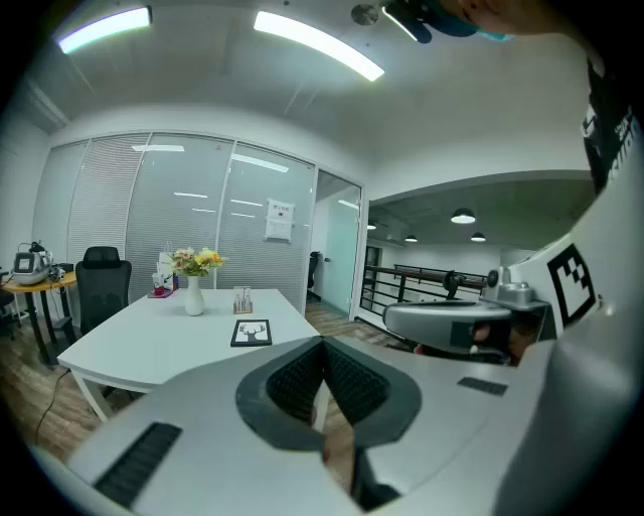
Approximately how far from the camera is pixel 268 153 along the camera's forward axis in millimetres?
1630

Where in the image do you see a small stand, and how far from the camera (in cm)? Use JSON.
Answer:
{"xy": [242, 300], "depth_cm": 75.3}

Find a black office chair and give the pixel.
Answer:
[100,287]

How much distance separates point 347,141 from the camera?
2236mm

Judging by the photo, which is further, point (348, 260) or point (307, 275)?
point (348, 260)

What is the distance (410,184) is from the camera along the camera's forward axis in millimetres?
1876

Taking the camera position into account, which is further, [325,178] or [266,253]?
[325,178]

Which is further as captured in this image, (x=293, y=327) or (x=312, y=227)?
(x=312, y=227)

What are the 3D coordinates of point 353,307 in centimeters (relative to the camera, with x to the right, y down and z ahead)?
(57.8, 82.8, 248.2)

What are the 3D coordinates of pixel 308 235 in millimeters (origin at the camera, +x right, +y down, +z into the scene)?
(-150, -318, 1987)

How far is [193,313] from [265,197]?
4.843 feet

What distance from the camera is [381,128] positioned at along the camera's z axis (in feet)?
7.429

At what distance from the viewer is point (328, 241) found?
312.2 cm

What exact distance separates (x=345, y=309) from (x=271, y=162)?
254.4 centimetres

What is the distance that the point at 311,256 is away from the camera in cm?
318.2

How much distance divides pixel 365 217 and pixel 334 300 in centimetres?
165.3

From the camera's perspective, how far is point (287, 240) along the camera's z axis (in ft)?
6.095

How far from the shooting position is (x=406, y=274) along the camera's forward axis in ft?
6.362

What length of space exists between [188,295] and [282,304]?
54.6 cm
